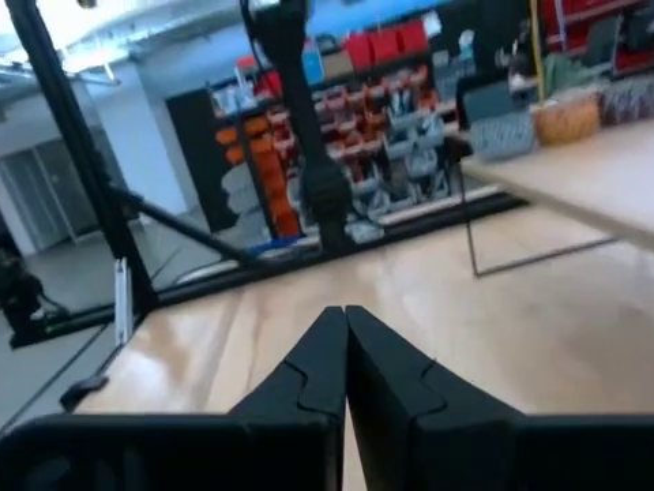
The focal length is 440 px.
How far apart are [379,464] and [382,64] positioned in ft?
7.830

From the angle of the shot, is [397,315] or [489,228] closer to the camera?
[397,315]

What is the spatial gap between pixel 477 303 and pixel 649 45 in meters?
4.023

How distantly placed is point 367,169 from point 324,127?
0.318 m

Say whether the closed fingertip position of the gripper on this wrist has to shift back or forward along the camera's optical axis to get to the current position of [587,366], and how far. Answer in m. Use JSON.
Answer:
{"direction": "forward", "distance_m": 0.251}

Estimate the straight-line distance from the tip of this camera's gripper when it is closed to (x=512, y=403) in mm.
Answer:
291

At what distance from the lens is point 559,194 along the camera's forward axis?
0.315 metres

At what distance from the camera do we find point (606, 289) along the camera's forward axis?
0.457 m

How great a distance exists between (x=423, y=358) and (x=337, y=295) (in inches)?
21.78

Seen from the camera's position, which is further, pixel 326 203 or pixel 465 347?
pixel 326 203

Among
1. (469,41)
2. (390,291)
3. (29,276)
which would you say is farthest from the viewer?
(469,41)

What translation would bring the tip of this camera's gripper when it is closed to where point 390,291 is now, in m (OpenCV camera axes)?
(0.080, 0.042, 0.485)

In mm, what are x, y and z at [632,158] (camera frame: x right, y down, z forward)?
(229, -65, 343)

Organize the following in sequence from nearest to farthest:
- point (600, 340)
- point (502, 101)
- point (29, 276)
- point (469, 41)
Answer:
point (600, 340)
point (29, 276)
point (502, 101)
point (469, 41)

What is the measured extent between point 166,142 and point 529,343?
5186mm

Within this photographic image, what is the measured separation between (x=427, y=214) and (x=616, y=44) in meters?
3.767

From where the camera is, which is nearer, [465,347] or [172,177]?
[465,347]

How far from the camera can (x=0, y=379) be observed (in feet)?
8.981

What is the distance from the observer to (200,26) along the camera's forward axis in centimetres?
469.0

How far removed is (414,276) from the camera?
61.6 centimetres

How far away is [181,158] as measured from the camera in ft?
16.395

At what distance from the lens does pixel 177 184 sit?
511.9cm

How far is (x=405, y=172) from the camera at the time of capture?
93.77 inches

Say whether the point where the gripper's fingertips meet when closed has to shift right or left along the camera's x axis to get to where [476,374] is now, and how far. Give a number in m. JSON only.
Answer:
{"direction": "right", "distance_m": 0.125}

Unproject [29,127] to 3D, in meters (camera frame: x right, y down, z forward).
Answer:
(-3.219, -1.276, 4.533)

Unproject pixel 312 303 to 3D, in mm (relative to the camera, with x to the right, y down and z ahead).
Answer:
(-21, 82, 625)

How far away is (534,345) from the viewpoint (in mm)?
402
